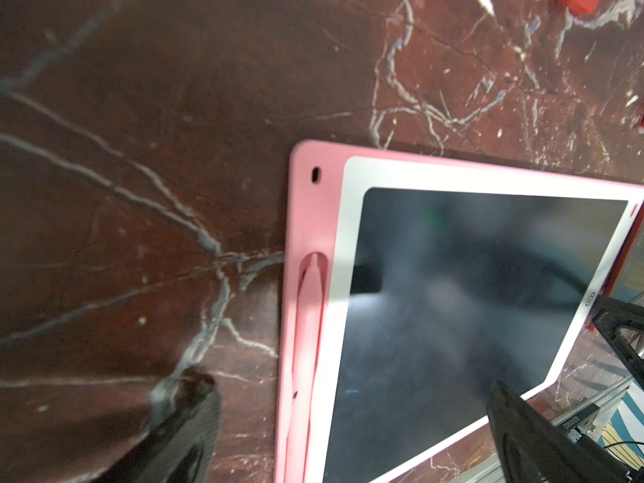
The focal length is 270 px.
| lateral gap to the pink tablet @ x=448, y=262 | 4 cm right |
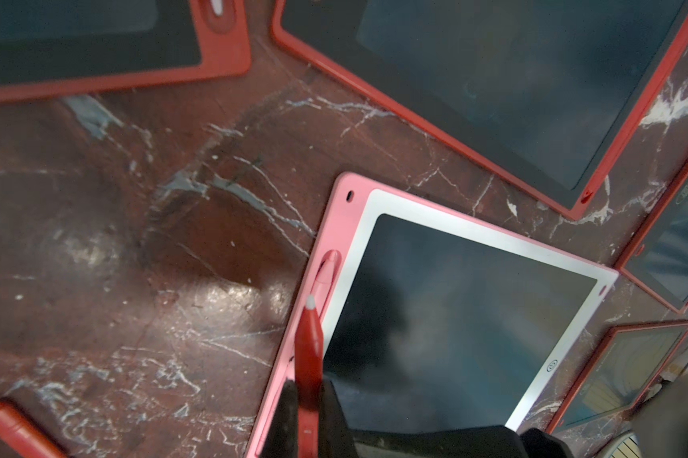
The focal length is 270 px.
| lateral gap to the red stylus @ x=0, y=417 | 11 cm left |
